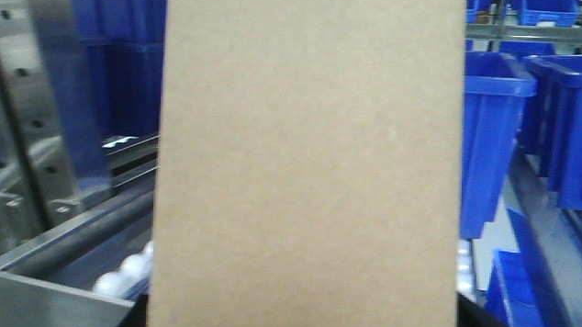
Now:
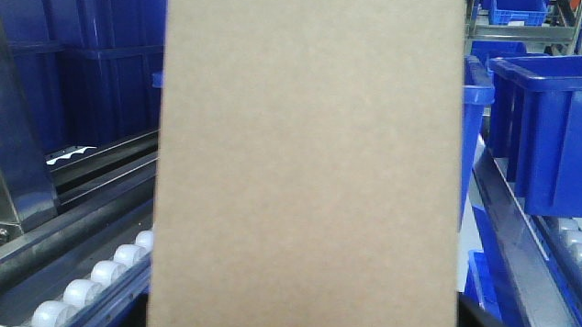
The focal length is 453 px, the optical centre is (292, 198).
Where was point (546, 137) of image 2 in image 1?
[581, 133]
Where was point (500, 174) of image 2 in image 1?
[533, 169]
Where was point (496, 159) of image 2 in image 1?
[528, 156]
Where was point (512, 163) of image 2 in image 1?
[545, 159]
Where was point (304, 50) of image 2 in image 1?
moved
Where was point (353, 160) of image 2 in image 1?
moved
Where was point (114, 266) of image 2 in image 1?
hidden
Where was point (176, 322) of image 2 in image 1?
moved
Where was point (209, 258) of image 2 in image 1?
moved
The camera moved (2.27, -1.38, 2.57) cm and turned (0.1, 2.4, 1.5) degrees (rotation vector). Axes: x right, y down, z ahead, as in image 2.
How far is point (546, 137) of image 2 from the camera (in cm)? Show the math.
In image 1: (581, 133)
Lens distortion: small
Corrected for the turn = (581, 133) rotated by (-0.1, -2.4, -1.5) degrees = (553, 128)
Shift in y = 128 − 137 = -9 px, too small to triangulate
Depth ≈ 51.2 cm
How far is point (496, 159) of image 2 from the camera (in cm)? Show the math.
In image 1: (528, 156)
Lens distortion: small
Corrected for the turn = (528, 156) rotated by (-0.1, -2.4, -1.5) degrees = (503, 152)
Shift in x = 503 − 496 = 7 px, too small to triangulate
Depth ≈ 68.9 cm
